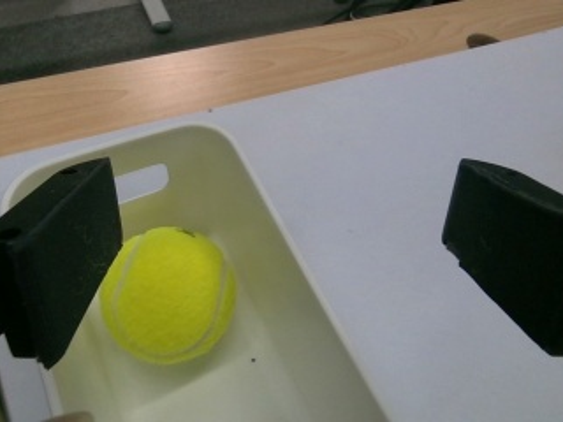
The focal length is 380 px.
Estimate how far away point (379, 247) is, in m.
0.26
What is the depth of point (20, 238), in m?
0.06
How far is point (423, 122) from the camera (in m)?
0.33
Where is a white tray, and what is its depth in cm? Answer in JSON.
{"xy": [278, 373], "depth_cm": 20.9}
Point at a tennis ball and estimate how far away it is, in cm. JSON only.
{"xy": [166, 294], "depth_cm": 17.8}
